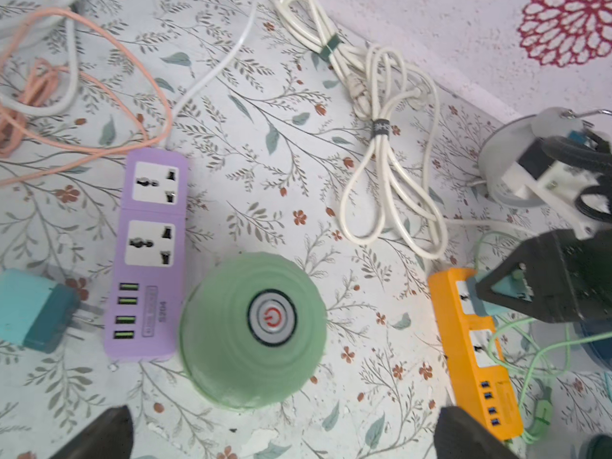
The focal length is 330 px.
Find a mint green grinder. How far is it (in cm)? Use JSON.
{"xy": [254, 316], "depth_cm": 17.2}
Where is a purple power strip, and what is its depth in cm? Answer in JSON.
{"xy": [147, 291], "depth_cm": 23.4}
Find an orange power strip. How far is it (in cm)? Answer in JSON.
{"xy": [484, 391], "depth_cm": 31.2}
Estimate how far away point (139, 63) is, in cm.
32.9
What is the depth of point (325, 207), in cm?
35.4
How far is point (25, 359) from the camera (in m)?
0.220
